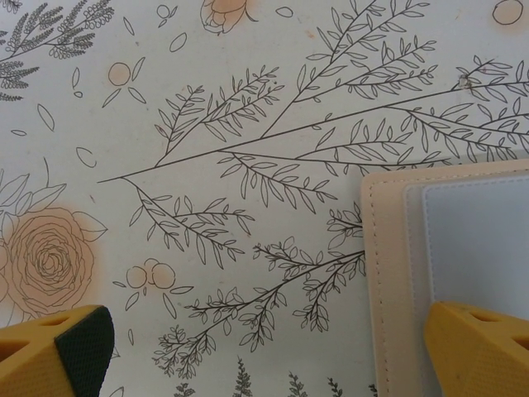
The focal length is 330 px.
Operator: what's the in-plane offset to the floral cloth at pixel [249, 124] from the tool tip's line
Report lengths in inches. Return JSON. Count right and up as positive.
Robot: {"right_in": 0, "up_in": 2}
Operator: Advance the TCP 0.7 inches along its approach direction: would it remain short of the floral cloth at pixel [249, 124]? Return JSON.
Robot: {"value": true}
